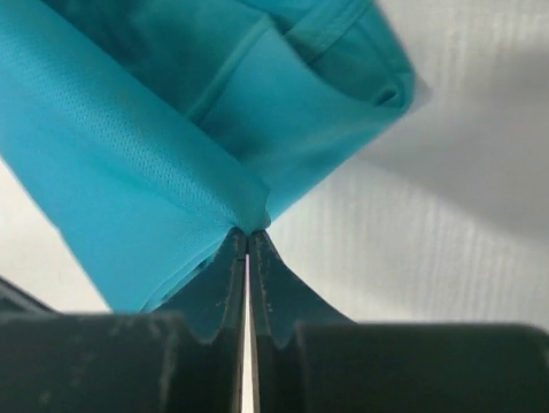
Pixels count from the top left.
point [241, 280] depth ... 100 mm
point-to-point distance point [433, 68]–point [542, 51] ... 32 mm
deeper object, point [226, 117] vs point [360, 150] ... point [226, 117]
